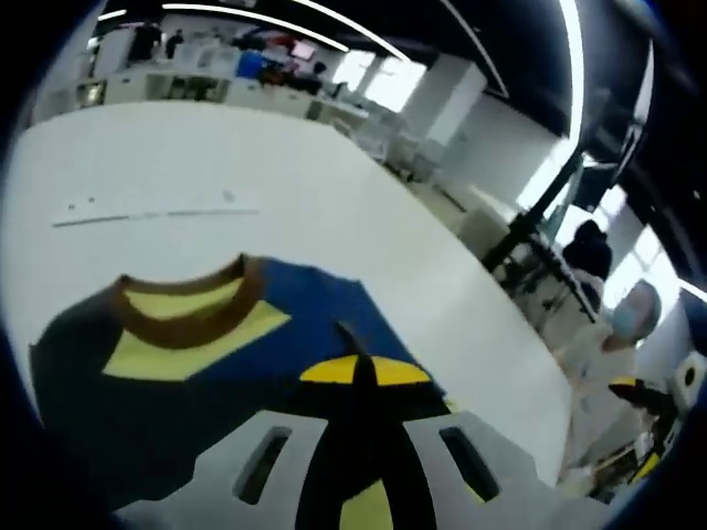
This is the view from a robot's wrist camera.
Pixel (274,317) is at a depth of 17 centimetres.
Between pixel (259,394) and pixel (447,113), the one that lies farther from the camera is pixel (447,113).
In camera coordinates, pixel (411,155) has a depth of 306 centimetres.
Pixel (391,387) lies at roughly 8 centimetres from the camera.
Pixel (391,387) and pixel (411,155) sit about 341 centimetres from each other.
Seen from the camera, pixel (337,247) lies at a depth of 29 centimetres.
